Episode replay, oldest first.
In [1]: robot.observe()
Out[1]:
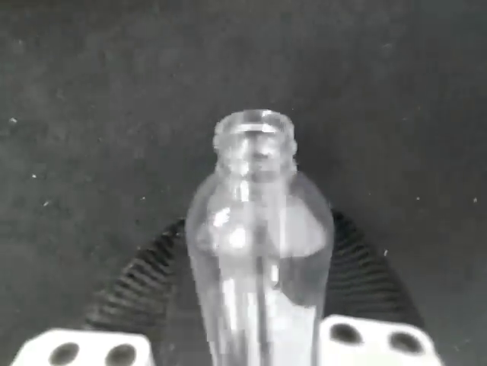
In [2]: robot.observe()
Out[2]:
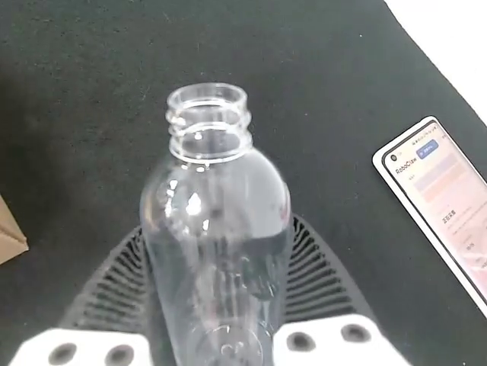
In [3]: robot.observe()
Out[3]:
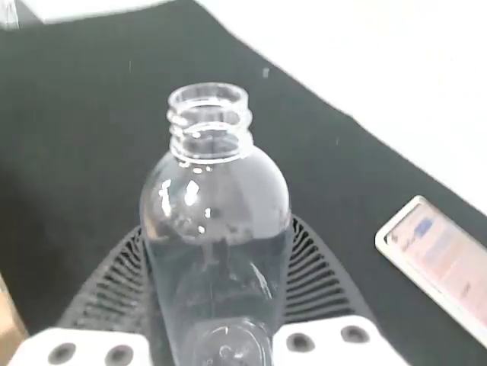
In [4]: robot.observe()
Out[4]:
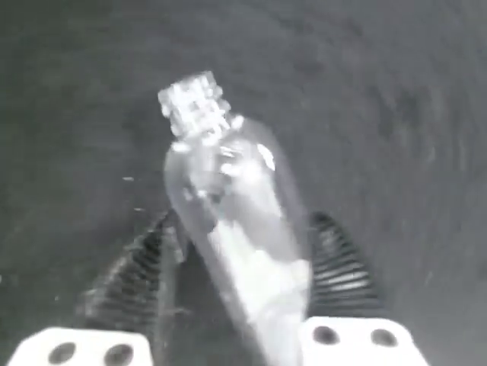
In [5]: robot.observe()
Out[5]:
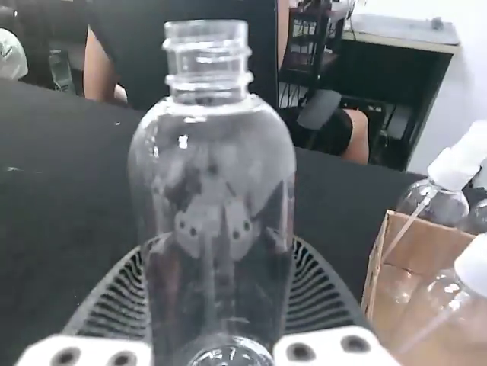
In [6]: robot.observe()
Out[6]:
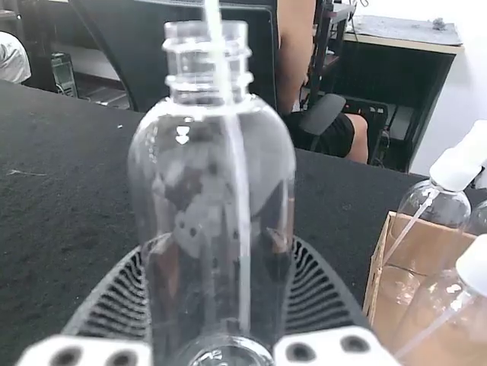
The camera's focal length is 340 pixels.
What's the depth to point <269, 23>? Its depth is about 0.653 m.
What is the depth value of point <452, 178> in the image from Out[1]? It's roughly 0.128 m from the lens.
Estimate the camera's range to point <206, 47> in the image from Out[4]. Looks like 0.116 m.
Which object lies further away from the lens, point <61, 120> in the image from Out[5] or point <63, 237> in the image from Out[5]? It would be point <61, 120> in the image from Out[5].
